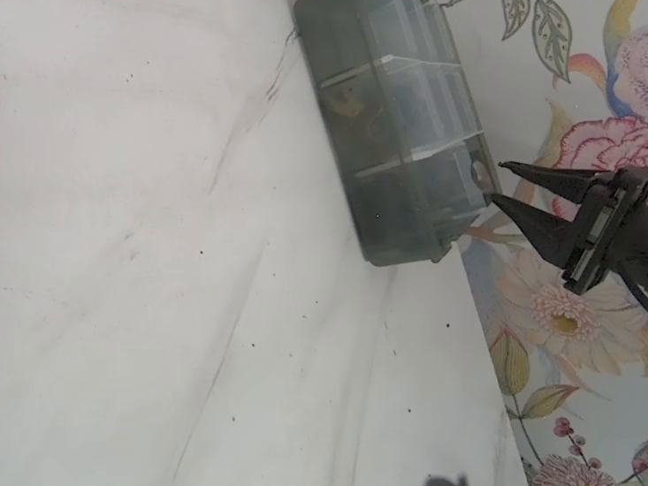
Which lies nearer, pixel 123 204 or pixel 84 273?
pixel 84 273

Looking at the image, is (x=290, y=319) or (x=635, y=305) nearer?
(x=290, y=319)

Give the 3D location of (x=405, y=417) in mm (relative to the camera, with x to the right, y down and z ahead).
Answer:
(47, 109, 459)

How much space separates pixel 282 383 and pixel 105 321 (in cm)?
12.8

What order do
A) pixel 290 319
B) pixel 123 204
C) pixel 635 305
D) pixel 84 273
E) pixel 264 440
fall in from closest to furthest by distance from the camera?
pixel 84 273
pixel 123 204
pixel 264 440
pixel 290 319
pixel 635 305

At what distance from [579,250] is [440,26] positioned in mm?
218

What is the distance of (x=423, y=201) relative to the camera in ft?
1.452

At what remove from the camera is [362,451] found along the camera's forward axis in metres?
0.387

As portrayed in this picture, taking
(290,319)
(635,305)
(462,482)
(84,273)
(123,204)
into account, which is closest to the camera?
(84,273)

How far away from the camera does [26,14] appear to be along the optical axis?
0.199m

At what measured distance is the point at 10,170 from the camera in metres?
0.180

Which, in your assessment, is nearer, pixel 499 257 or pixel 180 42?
pixel 180 42

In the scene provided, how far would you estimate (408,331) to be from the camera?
1.669ft

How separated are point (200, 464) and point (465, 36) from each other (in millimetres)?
636

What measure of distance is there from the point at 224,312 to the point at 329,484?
0.112 meters

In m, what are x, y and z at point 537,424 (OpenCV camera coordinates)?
(0.214, 0.182, 0.794)

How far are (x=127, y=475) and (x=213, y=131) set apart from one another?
0.165 metres

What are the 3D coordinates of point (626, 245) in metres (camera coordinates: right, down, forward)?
(0.221, -0.004, 0.572)

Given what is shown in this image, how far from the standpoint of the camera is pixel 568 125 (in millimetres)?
742

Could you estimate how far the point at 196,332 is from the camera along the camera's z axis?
0.853ft

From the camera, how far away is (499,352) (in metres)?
0.795

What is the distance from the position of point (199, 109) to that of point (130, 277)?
10.7 centimetres

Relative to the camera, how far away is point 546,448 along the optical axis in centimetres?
79.4
